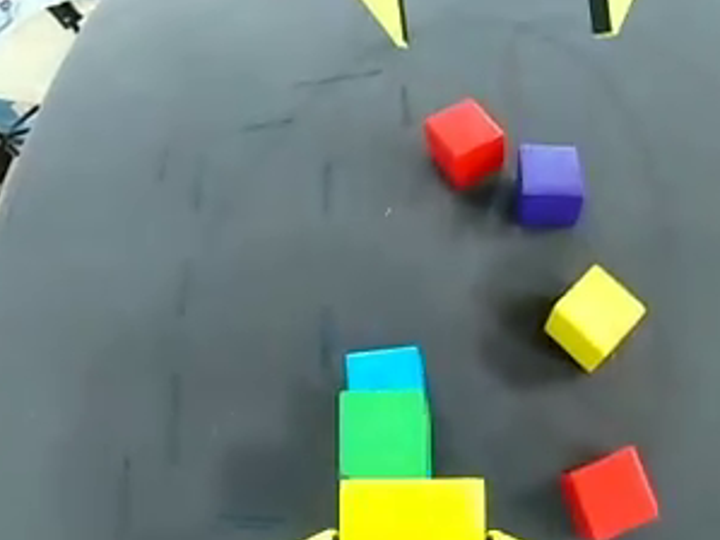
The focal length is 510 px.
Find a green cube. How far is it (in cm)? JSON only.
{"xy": [384, 425], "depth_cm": 17.2}
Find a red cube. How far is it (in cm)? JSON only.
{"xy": [610, 497], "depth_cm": 18.4}
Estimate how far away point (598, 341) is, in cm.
20.2
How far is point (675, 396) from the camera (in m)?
0.221
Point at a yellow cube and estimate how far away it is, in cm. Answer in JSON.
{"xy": [593, 312], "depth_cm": 20.6}
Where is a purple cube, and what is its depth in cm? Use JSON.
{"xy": [550, 189], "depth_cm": 22.5}
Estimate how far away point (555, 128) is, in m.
0.272
